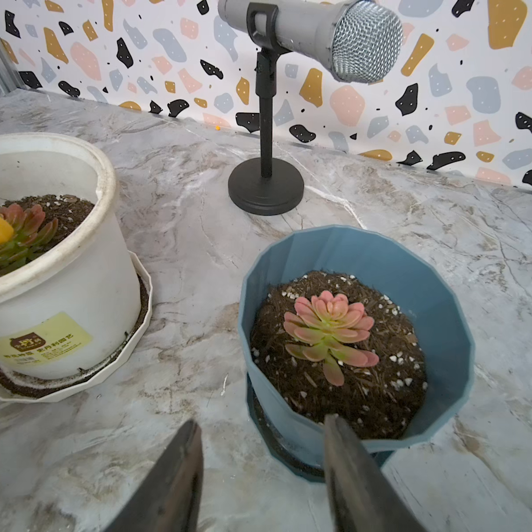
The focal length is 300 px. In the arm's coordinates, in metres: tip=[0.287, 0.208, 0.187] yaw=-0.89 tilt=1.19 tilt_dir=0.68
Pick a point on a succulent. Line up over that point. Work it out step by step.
Succulent: pixel (329, 322)
Spot straight below the gripper: (264, 499)
Gap right in the image ≈ 0.043 m
Gap up in the image ≈ 0.081 m
Image right, in the arm's axes = (cos(yaw), sin(yaw)) = (cos(-0.89), sin(-0.89)) = (0.629, -0.777)
Image up, in the arm's axes = (-sin(yaw), cos(yaw)) = (0.777, 0.629)
Move = gap right × image right + gap up × image up = 0.043 × (0.629, -0.777) + 0.081 × (0.777, 0.629) = (0.090, 0.018) m
New position = tip + move = (0.287, 0.208) + (0.090, 0.018) = (0.377, 0.226) m
Distance to move = √(0.090² + 0.018²) = 0.092 m
Lined up to begin with (within 0.02 m)? 0.092 ≥ 0.02, so no
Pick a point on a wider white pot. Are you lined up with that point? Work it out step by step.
Wider white pot: pixel (54, 314)
Spot straight below the gripper: (264, 499)
Gap right in the image ≈ -0.148 m
Gap up in the image ≈ 0.086 m
Image right, in the arm's axes = (cos(yaw), sin(yaw)) = (cos(-0.89), sin(-0.89)) = (0.629, -0.777)
Image up, in the arm's axes = (-sin(yaw), cos(yaw)) = (0.777, 0.629)
Move = gap right × image right + gap up × image up = -0.148 × (0.629, -0.777) + 0.086 × (0.777, 0.629) = (-0.026, 0.169) m
New position = tip + move = (0.287, 0.208) + (-0.026, 0.169) = (0.261, 0.377) m
Distance to move = √((-0.026)² + 0.169²) = 0.171 m
Lined up (within 0.02 m)? 0.171 ≥ 0.02, so no
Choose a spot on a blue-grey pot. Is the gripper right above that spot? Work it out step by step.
Blue-grey pot: pixel (332, 248)
Spot straight below the gripper: (264, 499)
Gap right in the image ≈ 0.051 m
Gap up in the image ≈ 0.140 m
Image right, in the arm's axes = (cos(yaw), sin(yaw)) = (cos(-0.89), sin(-0.89)) = (0.629, -0.777)
Image up, in the arm's axes = (-sin(yaw), cos(yaw)) = (0.777, 0.629)
Move = gap right × image right + gap up × image up = 0.051 × (0.629, -0.777) + 0.140 × (0.777, 0.629) = (0.141, 0.048) m
New position = tip + move = (0.287, 0.208) + (0.141, 0.048) = (0.428, 0.256) m
Distance to move = √(0.141² + 0.048²) = 0.149 m
Lined up (within 0.02 m)? 0.149 ≥ 0.02, so no
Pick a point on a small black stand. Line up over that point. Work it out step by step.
Small black stand: pixel (264, 183)
Spot straight below the gripper: (264, 499)
Gap right in the image ≈ -0.004 m
Gap up in the image ≈ 0.332 m
Image right, in the arm's axes = (cos(yaw), sin(yaw)) = (cos(-0.89), sin(-0.89)) = (0.629, -0.777)
Image up, in the arm's axes = (-sin(yaw), cos(yaw)) = (0.777, 0.629)
Move = gap right × image right + gap up × image up = -0.004 × (0.629, -0.777) + 0.332 × (0.777, 0.629) = (0.255, 0.212) m
New position = tip + move = (0.287, 0.208) + (0.255, 0.212) = (0.542, 0.420) m
Distance to move = √(0.255² + 0.212²) = 0.332 m
Lined up to begin with (within 0.02 m)? 0.332 ≥ 0.02, so no
